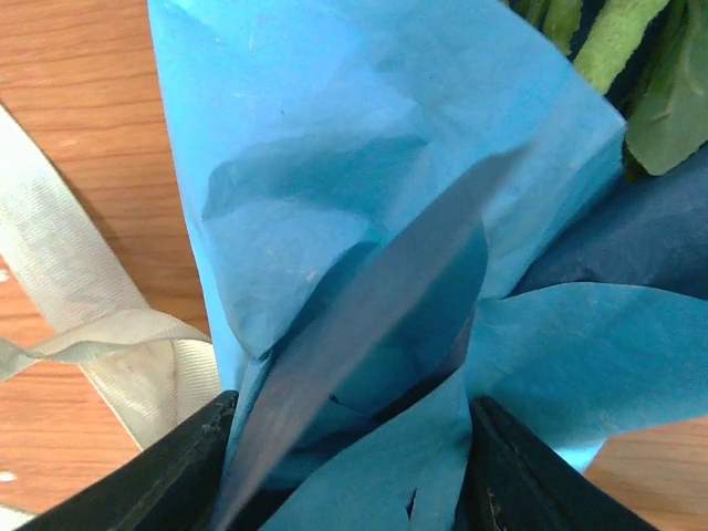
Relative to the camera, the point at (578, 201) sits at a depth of 101 mm.
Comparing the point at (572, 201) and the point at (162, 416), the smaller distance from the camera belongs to the point at (572, 201).
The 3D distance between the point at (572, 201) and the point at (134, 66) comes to 115 mm.
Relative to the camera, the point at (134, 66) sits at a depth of 112 mm.
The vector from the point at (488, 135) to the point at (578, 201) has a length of 27 mm.
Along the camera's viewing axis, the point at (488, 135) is 97 mm out.
